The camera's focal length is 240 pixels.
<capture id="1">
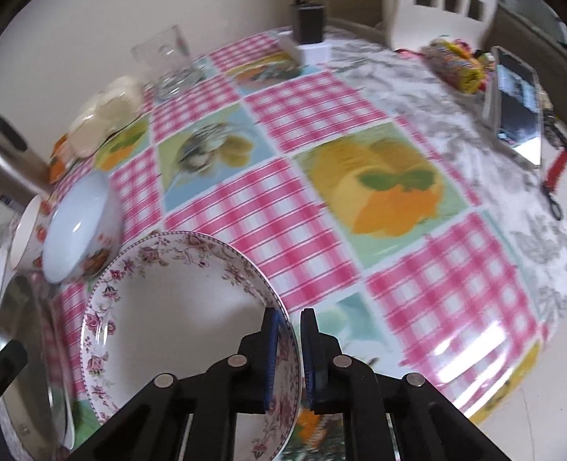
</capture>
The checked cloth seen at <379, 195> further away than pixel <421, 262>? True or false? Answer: True.
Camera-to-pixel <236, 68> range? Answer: 31.8 centimeters.
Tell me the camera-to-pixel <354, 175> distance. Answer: 18.6 centimeters.
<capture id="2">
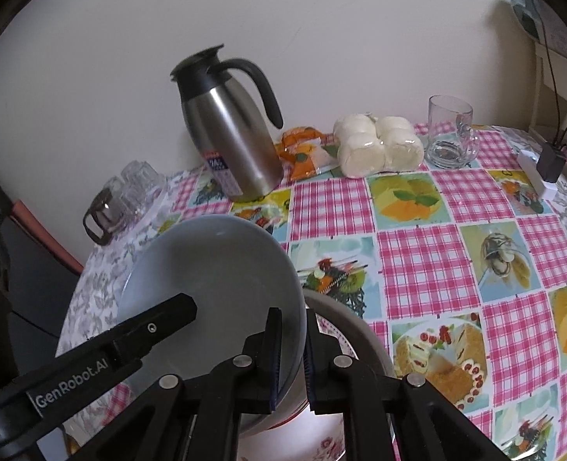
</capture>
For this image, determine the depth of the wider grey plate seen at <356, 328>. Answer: 18.7 centimeters.
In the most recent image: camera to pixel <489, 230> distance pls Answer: 24.9 centimeters.
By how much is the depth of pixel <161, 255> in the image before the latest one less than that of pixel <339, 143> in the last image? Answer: 22.2 centimeters.
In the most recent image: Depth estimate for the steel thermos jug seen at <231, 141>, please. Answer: 34.9 centimeters.
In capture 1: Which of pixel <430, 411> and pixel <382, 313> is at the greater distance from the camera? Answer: Pixel <382, 313>.
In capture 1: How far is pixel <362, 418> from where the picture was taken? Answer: 4.6 centimeters.
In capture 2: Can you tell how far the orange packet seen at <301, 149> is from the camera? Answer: 41.4 centimeters.
